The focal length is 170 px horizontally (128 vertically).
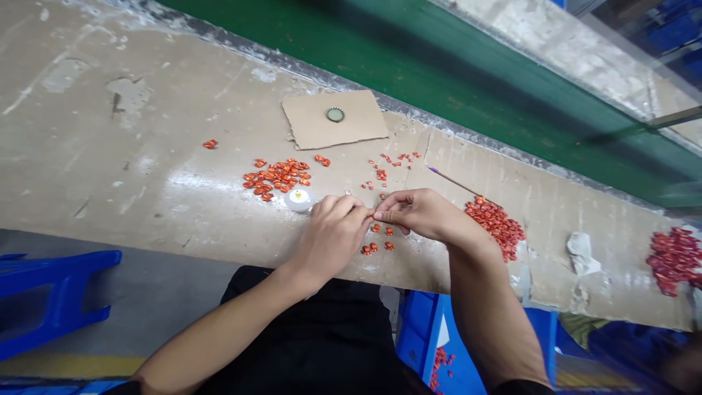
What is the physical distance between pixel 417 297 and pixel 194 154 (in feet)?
2.162

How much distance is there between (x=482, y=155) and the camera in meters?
0.369

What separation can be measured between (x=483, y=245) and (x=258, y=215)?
28.2 centimetres

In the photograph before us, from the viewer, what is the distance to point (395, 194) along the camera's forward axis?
0.859 feet

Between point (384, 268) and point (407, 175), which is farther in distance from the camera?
point (407, 175)

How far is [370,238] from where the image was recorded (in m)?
0.282

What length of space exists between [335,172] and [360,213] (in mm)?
107

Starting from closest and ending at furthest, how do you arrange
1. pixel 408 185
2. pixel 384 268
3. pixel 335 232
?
pixel 335 232 → pixel 384 268 → pixel 408 185

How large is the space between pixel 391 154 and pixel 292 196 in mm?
219

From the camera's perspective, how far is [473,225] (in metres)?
0.197

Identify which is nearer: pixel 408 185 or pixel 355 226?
pixel 355 226

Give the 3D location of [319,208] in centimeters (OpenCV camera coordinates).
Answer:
(-3.7, 1.3, 24.2)

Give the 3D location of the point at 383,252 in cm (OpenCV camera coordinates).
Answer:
(6.2, 11.1, 28.3)

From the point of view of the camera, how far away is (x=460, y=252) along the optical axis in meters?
0.198

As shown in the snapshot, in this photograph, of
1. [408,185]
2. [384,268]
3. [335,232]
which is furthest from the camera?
[408,185]

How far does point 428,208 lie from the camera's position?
0.220m

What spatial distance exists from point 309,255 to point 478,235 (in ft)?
0.628

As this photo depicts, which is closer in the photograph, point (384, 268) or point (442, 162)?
point (384, 268)

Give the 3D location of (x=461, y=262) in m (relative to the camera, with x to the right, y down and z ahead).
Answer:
(0.139, 0.097, 0.207)

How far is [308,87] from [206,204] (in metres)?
0.296

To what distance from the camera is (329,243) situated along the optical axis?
7.91 inches

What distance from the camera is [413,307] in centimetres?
49.1

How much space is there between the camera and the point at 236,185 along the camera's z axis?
0.243 metres
